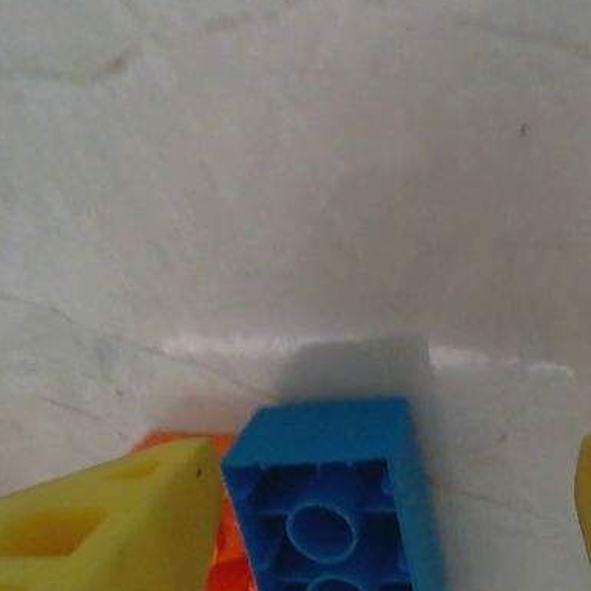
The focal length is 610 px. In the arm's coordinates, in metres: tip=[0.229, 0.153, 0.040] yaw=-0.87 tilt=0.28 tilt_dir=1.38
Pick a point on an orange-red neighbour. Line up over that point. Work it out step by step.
Orange-red neighbour: at (229, 574)
Spot straight below the gripper: (421, 380)
Offset right in the picture ≈ -0.040 m
Offset up in the picture ≈ -0.043 m
Picture right, in the arm's axes = (cos(yaw), sin(yaw)) = (cos(-0.87), sin(-0.87)) = (0.645, -0.764)
Picture up, in the arm's axes = (-sin(yaw), cos(yaw)) = (0.764, 0.645)
Move = offset right × picture right + offset up × picture up = -0.040 × (0.645, -0.764) + (-0.043) × (0.764, 0.645) = (-0.059, 0.003) m
Target = tip + move = (0.229, 0.153) + (-0.059, 0.003) = (0.170, 0.156) m
Distance to move = √((-0.059)² + 0.003²) = 0.059 m
Lined up to begin with (within 0.02 m)? 0.059 ≥ 0.02, so no
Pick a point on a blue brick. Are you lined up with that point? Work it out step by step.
Blue brick: at (330, 500)
Spot straight below the gripper: (421, 380)
Offset right in the picture ≈ -0.013 m
Offset up in the picture ≈ -0.012 m
Picture right, in the arm's axes = (cos(yaw), sin(yaw)) = (cos(-0.87), sin(-0.87)) = (0.645, -0.764)
Picture up, in the arm's axes = (-sin(yaw), cos(yaw)) = (0.764, 0.645)
Move = offset right × picture right + offset up × picture up = -0.013 × (0.645, -0.764) + (-0.012) × (0.764, 0.645) = (-0.018, 0.002) m
Target = tip + move = (0.229, 0.153) + (-0.018, 0.002) = (0.211, 0.155) m
Distance to move = √((-0.018)² + 0.002²) = 0.018 m
Lined up (within 0.02 m)? 0.018 < 0.02, so yes
